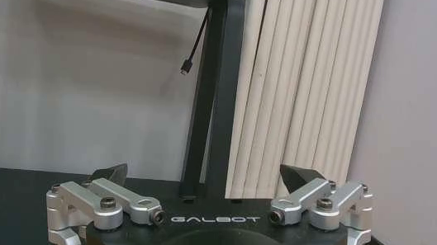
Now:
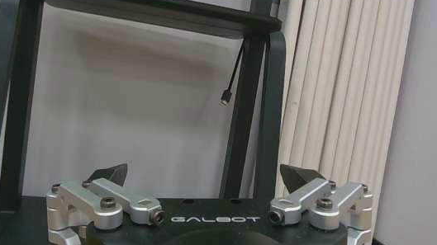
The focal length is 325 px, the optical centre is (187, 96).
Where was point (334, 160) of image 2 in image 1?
[300, 134]
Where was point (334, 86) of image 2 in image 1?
[303, 58]
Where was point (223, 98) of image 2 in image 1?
[183, 68]
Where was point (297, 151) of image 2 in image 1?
[262, 127]
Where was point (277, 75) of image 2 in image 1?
[234, 43]
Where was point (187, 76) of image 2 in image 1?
[152, 46]
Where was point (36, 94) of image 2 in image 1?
out of view
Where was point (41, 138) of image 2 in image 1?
[1, 109]
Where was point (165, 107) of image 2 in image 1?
[130, 79]
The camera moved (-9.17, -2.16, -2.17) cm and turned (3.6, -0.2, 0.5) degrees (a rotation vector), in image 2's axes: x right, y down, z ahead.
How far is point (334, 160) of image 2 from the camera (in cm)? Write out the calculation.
In image 1: (300, 134)
Lens distortion: small
Corrected for the turn = (300, 134) rotated by (-3.6, 0.2, -0.5) degrees = (303, 154)
Disparity in x = 303 - 334 = -31 px
Pixels from centre = 303 - 187 = 116 px
Depth = (focal length * move right - pixels from centre * move ahead) / disparity = (325 * (-9.17) - 116 * (-2.17)) / (-31) = (-2980.25 - (-251.72)) / (-31) = -2728.53 / (-31) = 88.0 cm
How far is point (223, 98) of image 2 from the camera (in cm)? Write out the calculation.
In image 1: (183, 68)
Lens distortion: small
Corrected for the turn = (183, 68) rotated by (-3.6, 0.2, -0.5) degrees = (184, 89)
Disparity in x = 184 - 223 = -39 px
Pixels from centre = 184 - 187 = -3 px
Depth = (focal length * move right - pixels from centre * move ahead) / disparity = (325 * (-9.17) - (-3) * (-2.17)) / (-39) = (-2980.25 - 6.51) / (-39) = -2986.76 / (-39) = 76.6 cm
